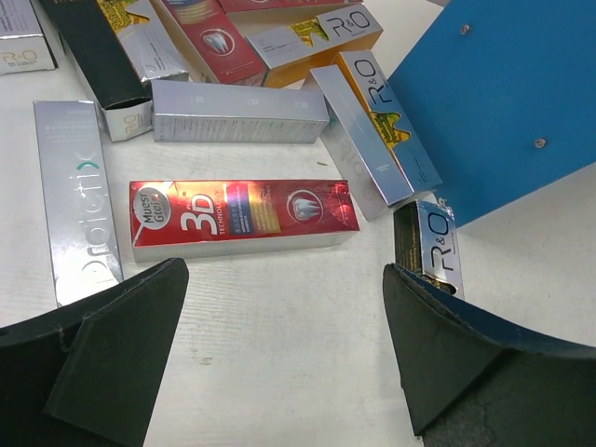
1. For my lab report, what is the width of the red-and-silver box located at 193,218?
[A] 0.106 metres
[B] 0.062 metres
[B] 0.062 metres
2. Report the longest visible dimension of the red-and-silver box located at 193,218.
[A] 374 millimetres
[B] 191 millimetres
[B] 191 millimetres
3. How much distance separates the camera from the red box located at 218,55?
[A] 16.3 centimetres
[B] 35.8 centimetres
[B] 35.8 centimetres
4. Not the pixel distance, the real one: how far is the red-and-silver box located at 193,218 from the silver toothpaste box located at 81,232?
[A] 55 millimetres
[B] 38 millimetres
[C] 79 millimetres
[C] 79 millimetres
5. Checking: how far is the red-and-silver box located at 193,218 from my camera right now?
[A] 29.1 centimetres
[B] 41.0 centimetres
[A] 29.1 centimetres
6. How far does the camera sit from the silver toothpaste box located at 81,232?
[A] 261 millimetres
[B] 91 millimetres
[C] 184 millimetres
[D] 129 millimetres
[A] 261 millimetres
